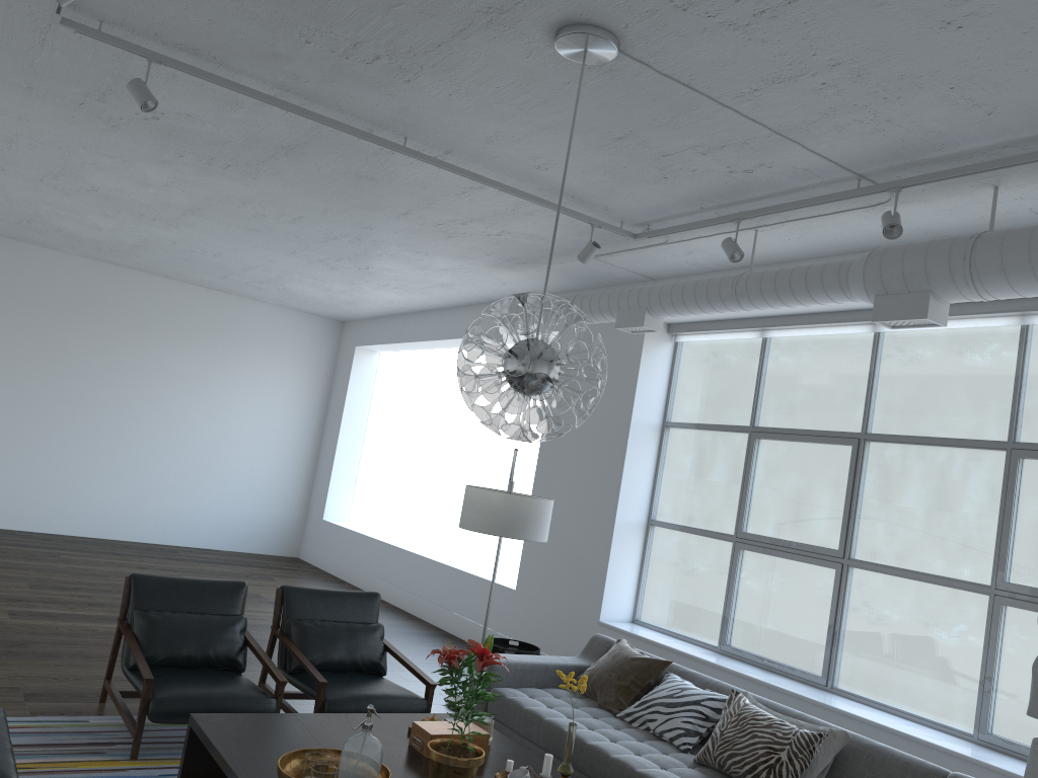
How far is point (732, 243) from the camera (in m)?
4.897
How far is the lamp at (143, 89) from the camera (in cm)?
410.4
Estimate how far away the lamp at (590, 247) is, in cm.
549.8
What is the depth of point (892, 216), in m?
4.080
